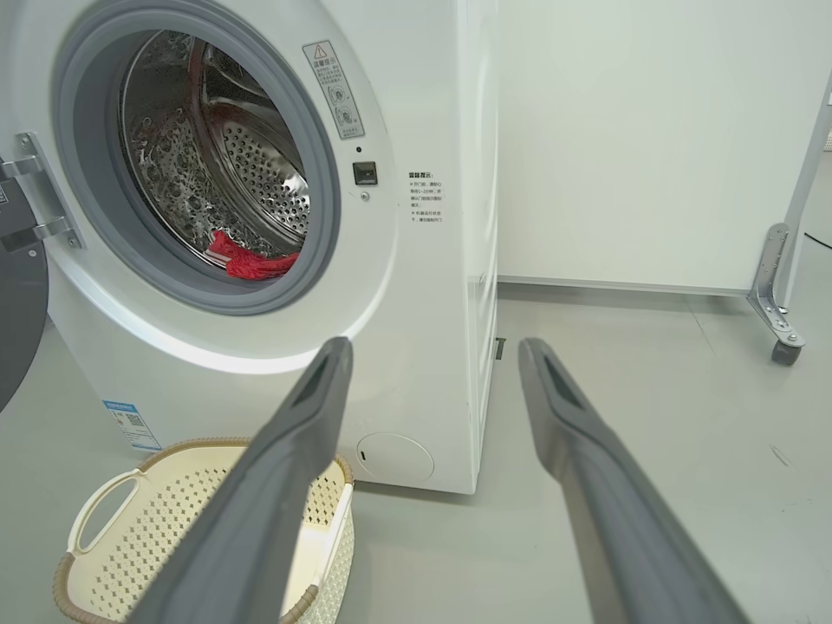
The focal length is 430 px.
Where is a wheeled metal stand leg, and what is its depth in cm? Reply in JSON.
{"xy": [763, 300], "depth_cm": 87.4}
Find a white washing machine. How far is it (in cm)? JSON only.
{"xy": [367, 167], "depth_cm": 37.9}
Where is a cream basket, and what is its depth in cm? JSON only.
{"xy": [108, 570], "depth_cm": 44.1}
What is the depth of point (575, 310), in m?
1.00
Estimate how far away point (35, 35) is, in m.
0.38
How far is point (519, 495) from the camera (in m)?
0.59
